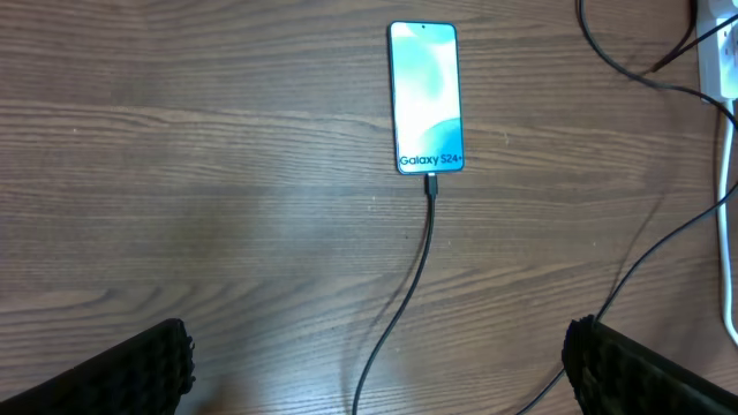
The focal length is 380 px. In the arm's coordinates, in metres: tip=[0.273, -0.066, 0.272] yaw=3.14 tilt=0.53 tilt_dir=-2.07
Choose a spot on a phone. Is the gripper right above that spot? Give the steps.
Phone: pixel (423, 50)
Spot straight below the gripper: (291, 242)
Offset right in the picture ≈ 0.134 m
Offset up in the picture ≈ 0.200 m
Picture right, in the arm's axes = (cos(yaw), sin(yaw)) = (cos(3.14), sin(3.14)) = (-1.000, 0.002)
Picture up, in the arm's axes = (-sin(yaw), cos(yaw)) = (-0.002, -1.000)
Move = offset right × picture right + offset up × picture up = 0.134 × (-1.000, 0.002) + 0.200 × (-0.002, -1.000) = (-0.134, -0.200) m
Goal = tip + move = (0.273, -0.066) + (-0.134, -0.200) = (0.139, -0.266) m
Distance to move = √((-0.134)² + (-0.200)²) = 0.241 m
Lined up (within 0.02 m)? 0.241 ≥ 0.02, so no
